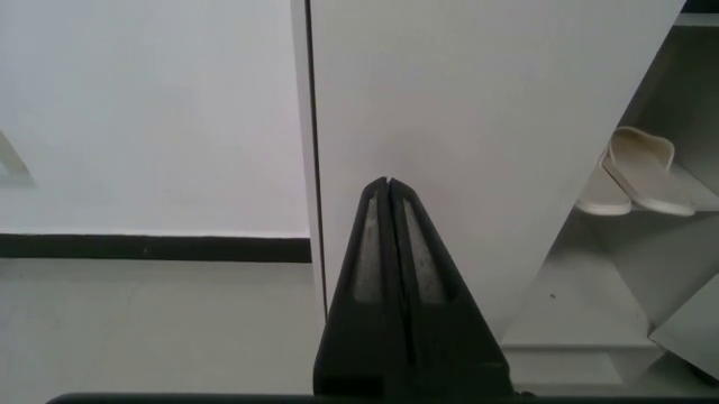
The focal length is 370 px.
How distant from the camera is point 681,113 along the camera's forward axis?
0.56 meters

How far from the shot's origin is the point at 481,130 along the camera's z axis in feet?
1.03

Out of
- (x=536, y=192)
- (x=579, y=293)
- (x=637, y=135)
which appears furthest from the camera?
(x=579, y=293)

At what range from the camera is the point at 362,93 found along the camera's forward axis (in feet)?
0.94

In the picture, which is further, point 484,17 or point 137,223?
point 137,223

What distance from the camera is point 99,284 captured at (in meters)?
0.81

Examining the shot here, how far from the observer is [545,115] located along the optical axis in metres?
0.31

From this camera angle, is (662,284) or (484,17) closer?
(484,17)

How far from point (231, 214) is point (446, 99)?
590 millimetres

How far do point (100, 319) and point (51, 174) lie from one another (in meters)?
0.30

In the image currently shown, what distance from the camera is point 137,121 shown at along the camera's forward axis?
63.6 cm

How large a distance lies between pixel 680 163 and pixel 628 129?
112mm

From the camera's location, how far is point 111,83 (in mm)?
593

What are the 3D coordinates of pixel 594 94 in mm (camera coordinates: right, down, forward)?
(190, -91, 296)

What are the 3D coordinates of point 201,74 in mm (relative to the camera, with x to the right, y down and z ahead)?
(-246, -208, 580)

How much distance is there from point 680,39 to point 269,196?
725mm

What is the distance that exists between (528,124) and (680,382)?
72.7 cm

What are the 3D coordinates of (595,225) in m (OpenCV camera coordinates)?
(0.474, 0.036, 0.735)

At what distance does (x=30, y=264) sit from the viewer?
2.761 feet

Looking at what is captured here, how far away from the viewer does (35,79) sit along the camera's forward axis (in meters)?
0.59

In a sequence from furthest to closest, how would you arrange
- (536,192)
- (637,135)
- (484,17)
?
(637,135)
(536,192)
(484,17)

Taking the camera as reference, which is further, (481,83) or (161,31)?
(161,31)

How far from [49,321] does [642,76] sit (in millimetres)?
1020
